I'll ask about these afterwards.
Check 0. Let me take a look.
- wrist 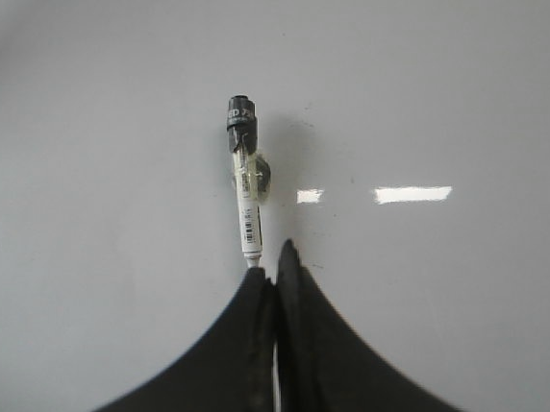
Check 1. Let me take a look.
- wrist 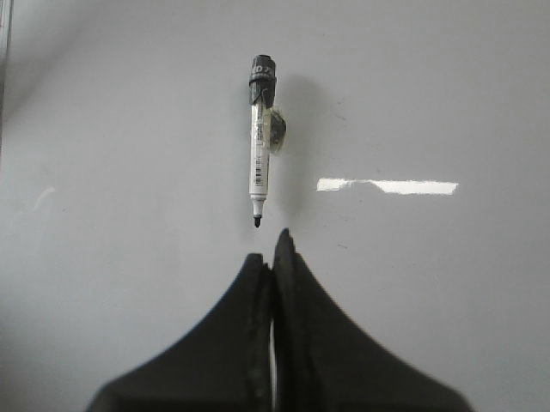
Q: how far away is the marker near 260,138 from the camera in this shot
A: Its depth is about 32.7 cm.
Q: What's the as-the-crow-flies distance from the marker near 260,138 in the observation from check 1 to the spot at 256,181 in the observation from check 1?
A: Best guess: 3.4 cm.
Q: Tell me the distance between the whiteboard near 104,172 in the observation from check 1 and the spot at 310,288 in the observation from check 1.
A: Estimated: 30.6 cm.
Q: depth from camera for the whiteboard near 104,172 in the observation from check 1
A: I'd say 36.1 cm.
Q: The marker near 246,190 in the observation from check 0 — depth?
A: About 32.5 cm.
